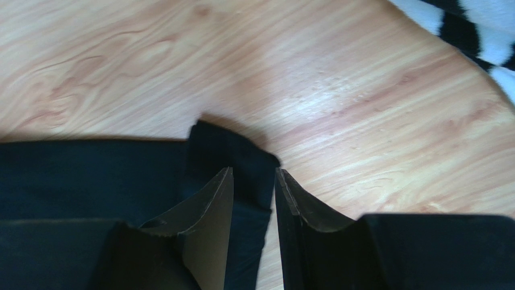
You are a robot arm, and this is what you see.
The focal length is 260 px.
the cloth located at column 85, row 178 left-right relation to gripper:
left
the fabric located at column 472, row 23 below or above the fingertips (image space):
above
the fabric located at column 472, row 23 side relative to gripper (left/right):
right
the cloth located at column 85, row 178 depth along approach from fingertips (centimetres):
3.8
